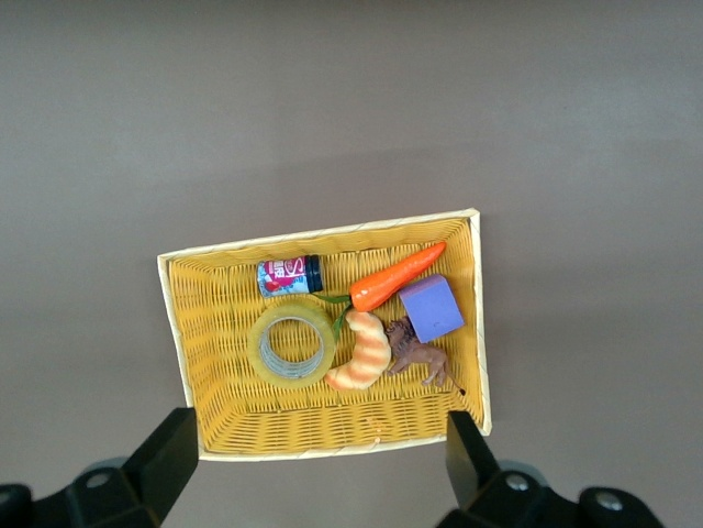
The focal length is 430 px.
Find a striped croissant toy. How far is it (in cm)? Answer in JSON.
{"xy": [369, 362], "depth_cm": 55.7}
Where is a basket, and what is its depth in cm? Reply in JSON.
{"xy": [249, 418], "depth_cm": 60.4}
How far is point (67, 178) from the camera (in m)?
0.559
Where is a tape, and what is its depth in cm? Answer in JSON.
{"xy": [289, 374], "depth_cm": 55.8}
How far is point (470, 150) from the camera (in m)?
0.552
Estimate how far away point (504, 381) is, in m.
0.599
